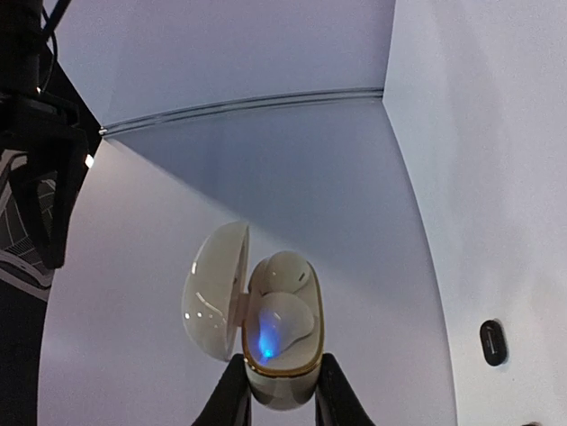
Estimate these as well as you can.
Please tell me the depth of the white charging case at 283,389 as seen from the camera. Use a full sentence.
The estimated depth of the white charging case at 283,389 from the camera is 7 centimetres.

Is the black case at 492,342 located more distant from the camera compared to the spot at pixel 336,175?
No.

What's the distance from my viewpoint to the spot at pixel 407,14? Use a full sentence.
The z-distance from the camera to the spot at pixel 407,14 is 51 centimetres.

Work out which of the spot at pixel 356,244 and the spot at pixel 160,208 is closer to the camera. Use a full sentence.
Between the spot at pixel 356,244 and the spot at pixel 160,208, the lens is nearest to the spot at pixel 356,244.

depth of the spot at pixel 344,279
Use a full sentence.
From the lens, the spot at pixel 344,279 is about 60 centimetres away.

